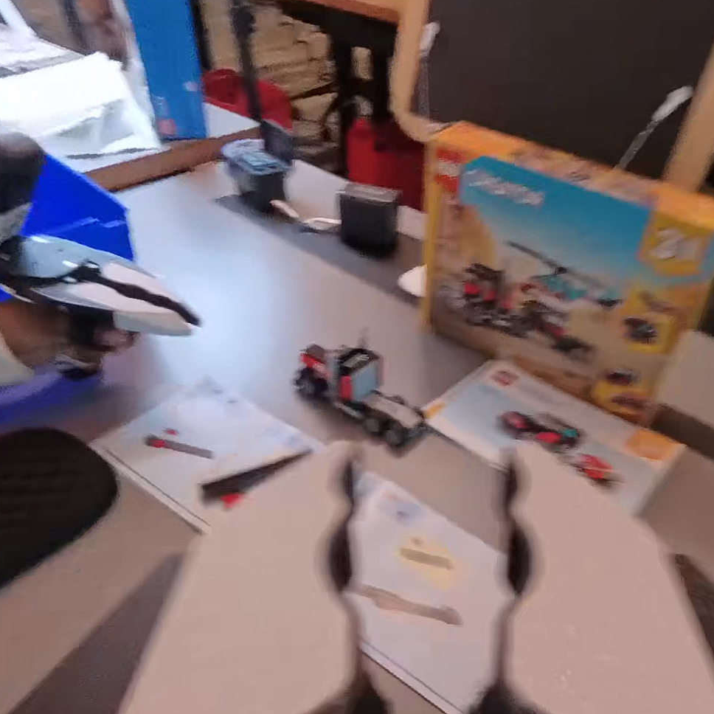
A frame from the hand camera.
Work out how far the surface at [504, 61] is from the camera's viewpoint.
Approx. 0.611 metres
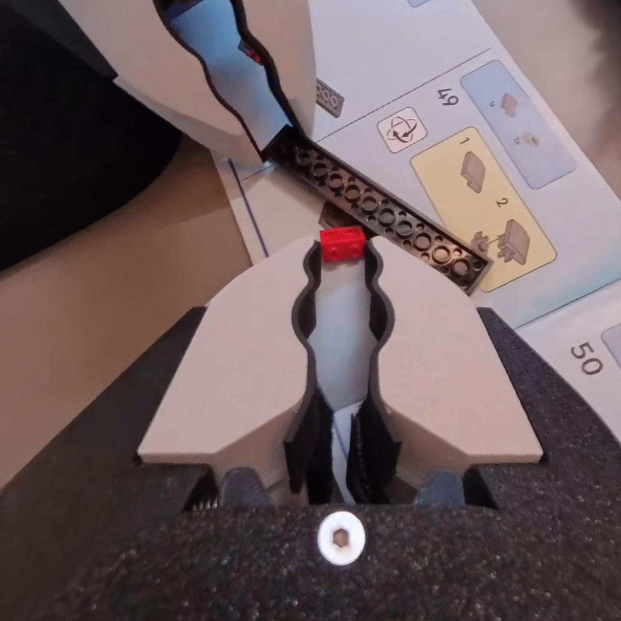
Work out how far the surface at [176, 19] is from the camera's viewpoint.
Approx. 0.182 metres
